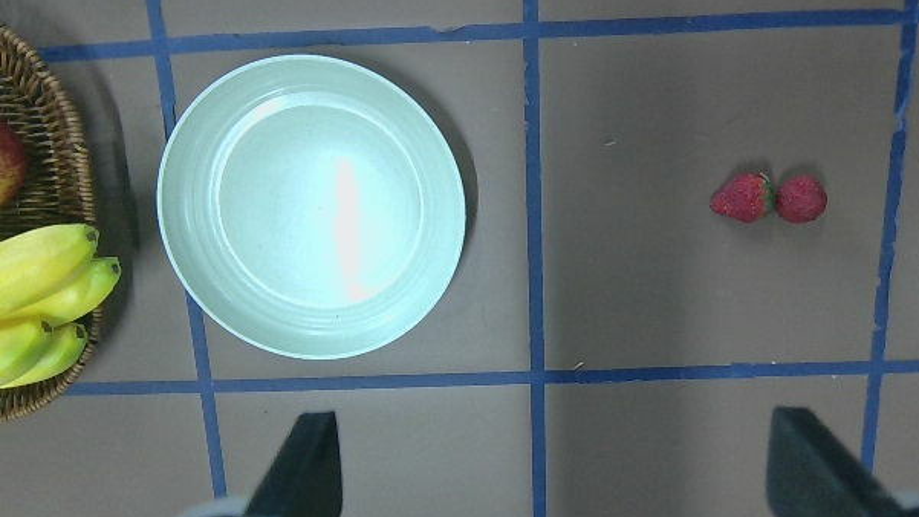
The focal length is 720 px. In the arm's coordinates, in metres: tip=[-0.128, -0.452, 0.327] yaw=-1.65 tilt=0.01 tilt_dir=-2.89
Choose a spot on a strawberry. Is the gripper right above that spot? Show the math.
Strawberry: at (745, 199)
Spot straight below the gripper: (527, 204)
Gap right in the image ~ 0.137 m
Gap up in the image ~ 0.005 m
Image right, in the arm's axes = (cos(yaw), sin(yaw)) = (cos(-1.65), sin(-1.65)) = (-0.079, -0.997)
Image up, in the arm's axes = (-sin(yaw), cos(yaw)) = (0.997, -0.079)
Move = gap right * image right + gap up * image up = 0.137 * (-0.079, -0.997) + 0.005 * (0.997, -0.079) = (-0.006, -0.137) m
New position = tip + move = (-0.128, -0.452) + (-0.006, -0.137) = (-0.134, -0.589) m
Distance to move = sqrt((-0.006)**2 + (-0.137)**2) = 0.137 m
Lined up (within 0.02 m)? 0.137 >= 0.02, so no
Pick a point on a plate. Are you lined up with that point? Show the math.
Plate: at (311, 201)
Spot straight below the gripper: (527, 204)
Gap right in the image ~ -0.145 m
Gap up in the image ~ 0.005 m
Image right, in the arm's axes = (cos(yaw), sin(yaw)) = (cos(-1.65), sin(-1.65)) = (-0.079, -0.997)
Image up, in the arm's axes = (-sin(yaw), cos(yaw)) = (0.997, -0.079)
Move = gap right * image right + gap up * image up = -0.145 * (-0.079, -0.997) + 0.005 * (0.997, -0.079) = (0.016, 0.144) m
New position = tip + move = (-0.128, -0.452) + (0.016, 0.144) = (-0.112, -0.308) m
Distance to move = sqrt(0.016**2 + 0.144**2) = 0.145 m
Lined up (within 0.02 m)? 0.145 >= 0.02, so no
